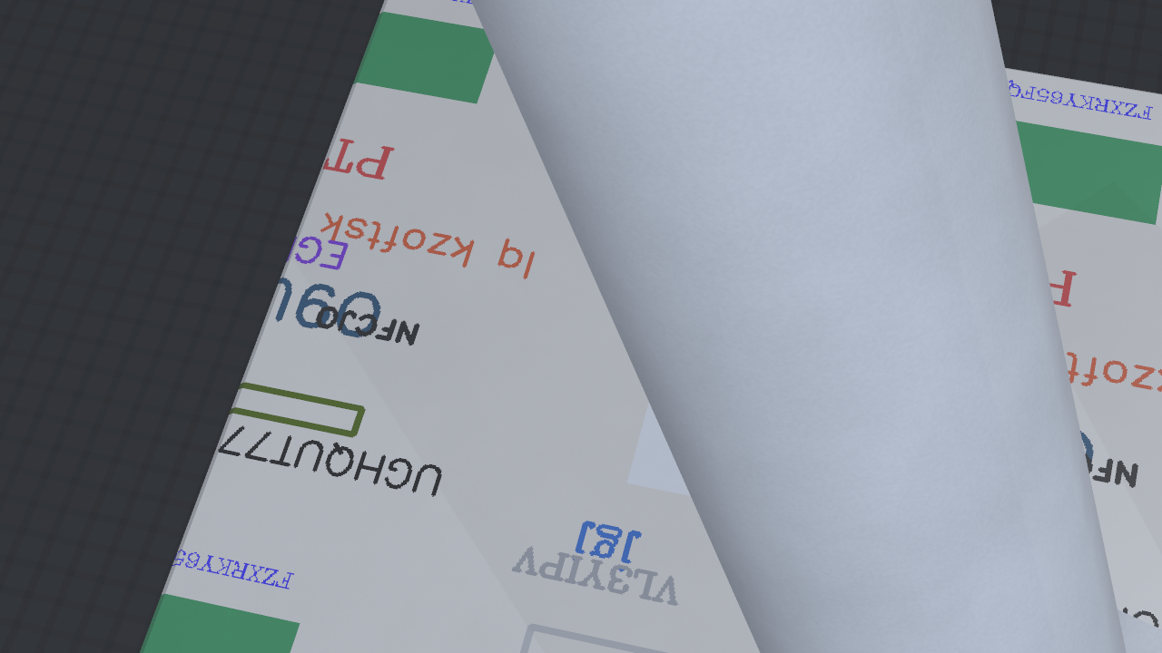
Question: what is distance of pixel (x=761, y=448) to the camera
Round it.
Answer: 38 centimetres

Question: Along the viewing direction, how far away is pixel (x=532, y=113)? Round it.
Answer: 33 centimetres

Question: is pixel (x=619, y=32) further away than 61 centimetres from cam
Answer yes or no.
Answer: no

